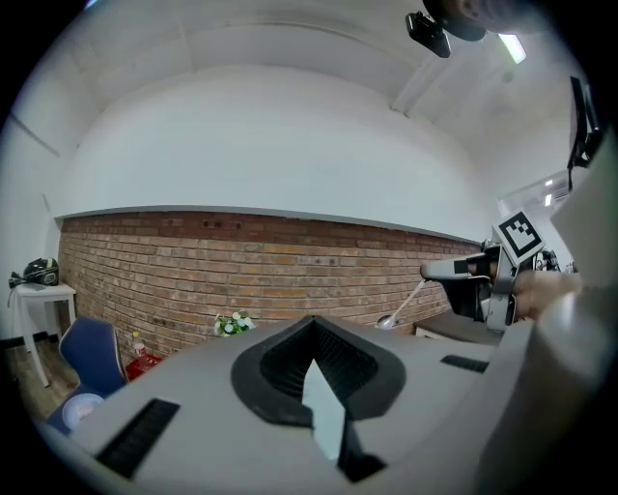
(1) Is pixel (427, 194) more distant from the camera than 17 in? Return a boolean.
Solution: True
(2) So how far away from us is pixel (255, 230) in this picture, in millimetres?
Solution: About 752 mm
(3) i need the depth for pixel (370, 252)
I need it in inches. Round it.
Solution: About 34 in
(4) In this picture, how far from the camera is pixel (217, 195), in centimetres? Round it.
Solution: About 60 cm
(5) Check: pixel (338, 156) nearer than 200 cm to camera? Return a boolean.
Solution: True
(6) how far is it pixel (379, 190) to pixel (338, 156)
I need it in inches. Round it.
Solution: About 12 in
